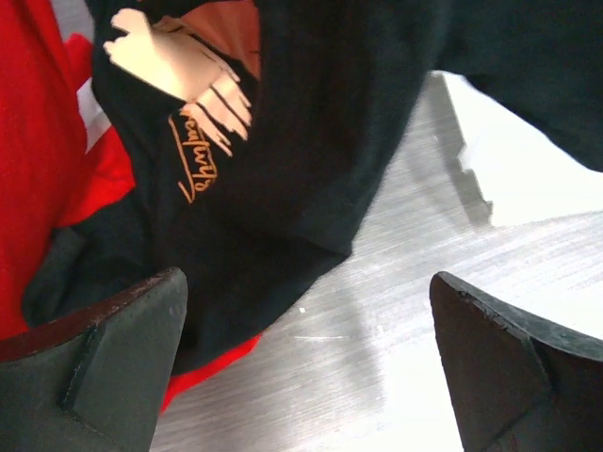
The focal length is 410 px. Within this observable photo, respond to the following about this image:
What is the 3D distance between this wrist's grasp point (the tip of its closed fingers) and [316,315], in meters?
0.14

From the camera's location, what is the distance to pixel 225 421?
26.4cm

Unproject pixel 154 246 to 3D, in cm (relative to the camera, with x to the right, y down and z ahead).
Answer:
(-8.8, 1.2, 24.7)

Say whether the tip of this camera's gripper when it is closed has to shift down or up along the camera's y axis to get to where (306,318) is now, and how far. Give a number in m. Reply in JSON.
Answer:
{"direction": "down", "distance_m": 0.045}

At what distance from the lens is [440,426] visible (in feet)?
0.83

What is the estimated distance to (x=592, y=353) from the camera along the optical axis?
0.07 metres

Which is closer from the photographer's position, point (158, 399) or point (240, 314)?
point (158, 399)

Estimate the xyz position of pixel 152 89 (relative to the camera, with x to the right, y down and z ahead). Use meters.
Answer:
(-0.097, -0.089, 0.267)

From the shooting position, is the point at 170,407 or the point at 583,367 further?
the point at 170,407

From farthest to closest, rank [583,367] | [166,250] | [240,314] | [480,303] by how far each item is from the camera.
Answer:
[166,250], [240,314], [480,303], [583,367]

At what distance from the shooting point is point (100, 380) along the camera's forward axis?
9.0cm

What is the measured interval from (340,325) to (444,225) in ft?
0.34

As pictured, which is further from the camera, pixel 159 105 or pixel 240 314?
pixel 159 105

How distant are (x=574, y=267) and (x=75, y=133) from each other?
347 mm

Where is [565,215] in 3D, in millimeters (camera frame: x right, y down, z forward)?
(193, -8, 289)

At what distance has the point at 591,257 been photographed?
0.28 meters

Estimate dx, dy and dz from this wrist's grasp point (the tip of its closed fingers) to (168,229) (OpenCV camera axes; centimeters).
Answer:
(-7.7, -1.7, 8.2)

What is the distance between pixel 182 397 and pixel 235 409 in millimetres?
36

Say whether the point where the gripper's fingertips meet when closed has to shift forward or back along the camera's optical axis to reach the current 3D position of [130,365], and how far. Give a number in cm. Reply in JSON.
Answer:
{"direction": "back", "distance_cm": 4.5}

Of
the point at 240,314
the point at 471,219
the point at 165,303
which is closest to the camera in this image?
the point at 165,303

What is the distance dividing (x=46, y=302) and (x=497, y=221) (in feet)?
0.98

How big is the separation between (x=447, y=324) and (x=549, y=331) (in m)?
0.04

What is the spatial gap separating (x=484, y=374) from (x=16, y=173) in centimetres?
21.9

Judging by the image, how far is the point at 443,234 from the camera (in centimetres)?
29.1

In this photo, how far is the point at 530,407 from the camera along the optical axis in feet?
0.26

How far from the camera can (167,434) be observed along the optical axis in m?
0.26

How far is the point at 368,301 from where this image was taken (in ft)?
0.92
